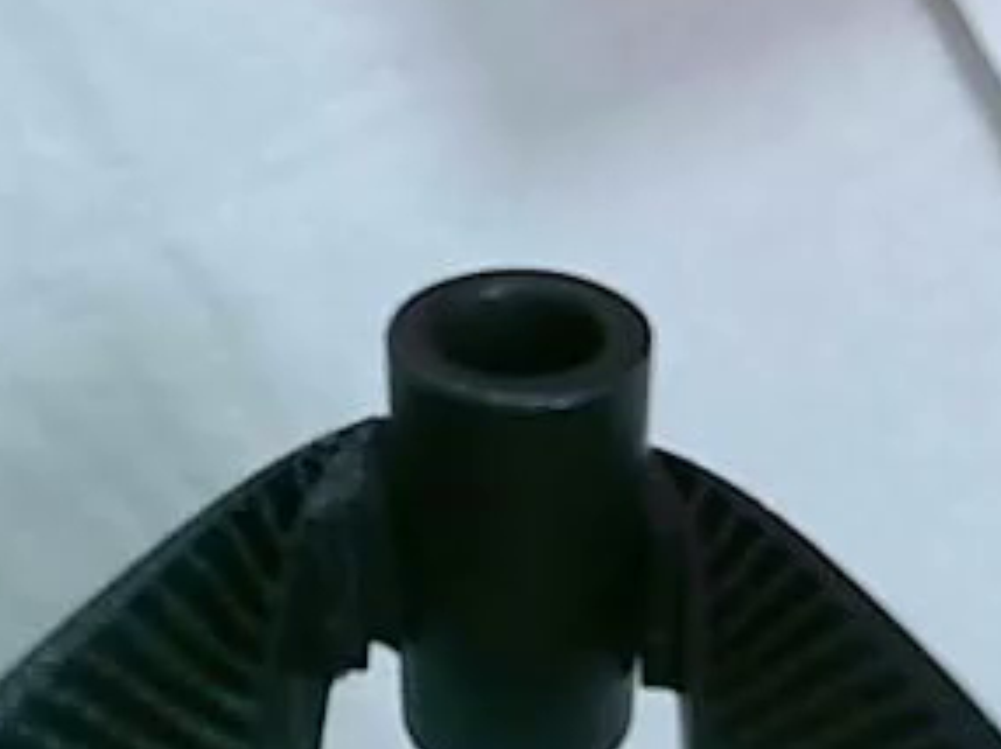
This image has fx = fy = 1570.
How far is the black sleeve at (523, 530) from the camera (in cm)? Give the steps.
Physical span: about 2.1 cm
Opposite edges: (390, 530), (656, 530)
Span in the image = 656 - 390 = 266 px
Depth = focal length * physical span / span in the image = 1570 * 2.1 / 266 = 12.4 cm
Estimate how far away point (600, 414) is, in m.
0.119
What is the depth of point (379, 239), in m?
0.193
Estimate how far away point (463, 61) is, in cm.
19.5
